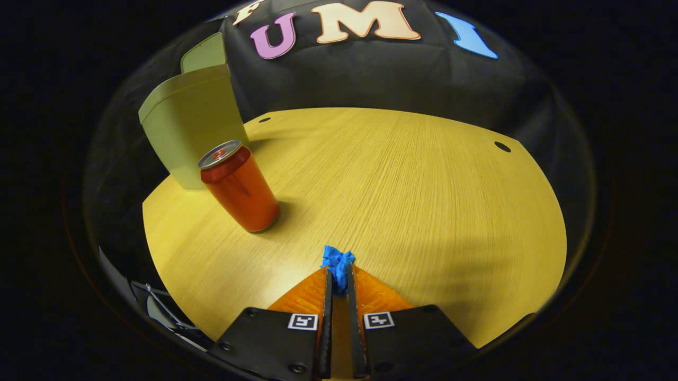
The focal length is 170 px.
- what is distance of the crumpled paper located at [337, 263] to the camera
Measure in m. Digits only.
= 0.150
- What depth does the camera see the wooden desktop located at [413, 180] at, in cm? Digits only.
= 24.8
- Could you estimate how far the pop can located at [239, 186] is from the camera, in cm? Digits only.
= 15.3
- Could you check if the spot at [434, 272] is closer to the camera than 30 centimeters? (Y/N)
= Y
